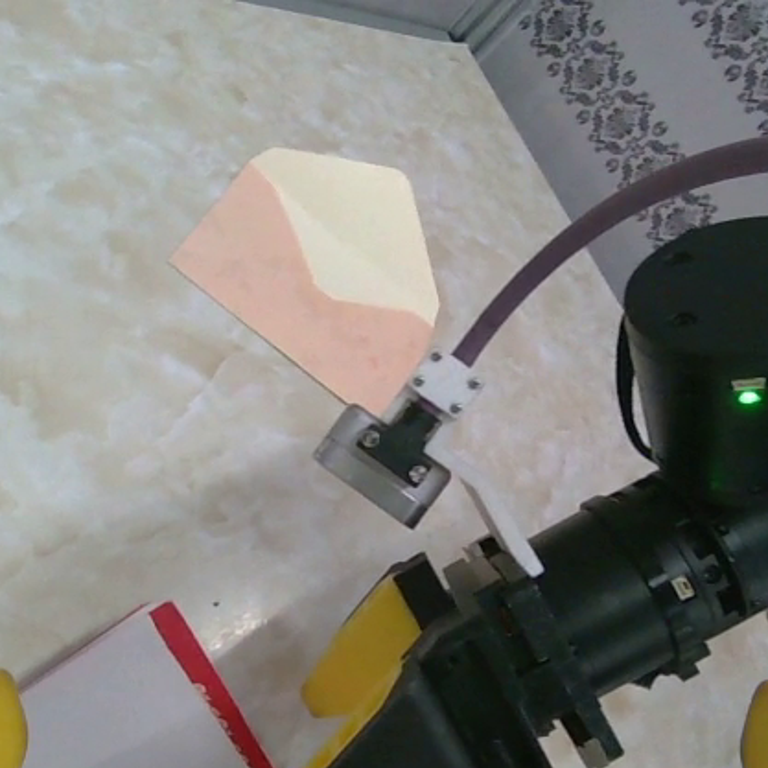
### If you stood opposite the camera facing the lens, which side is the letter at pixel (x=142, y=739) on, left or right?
Right.

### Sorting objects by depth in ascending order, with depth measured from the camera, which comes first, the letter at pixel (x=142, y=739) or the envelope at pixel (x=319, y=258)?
The letter.

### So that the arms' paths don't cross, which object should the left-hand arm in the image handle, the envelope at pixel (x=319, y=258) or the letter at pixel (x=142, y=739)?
The letter.

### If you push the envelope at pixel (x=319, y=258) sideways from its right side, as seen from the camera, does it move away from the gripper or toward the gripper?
Away from the gripper.

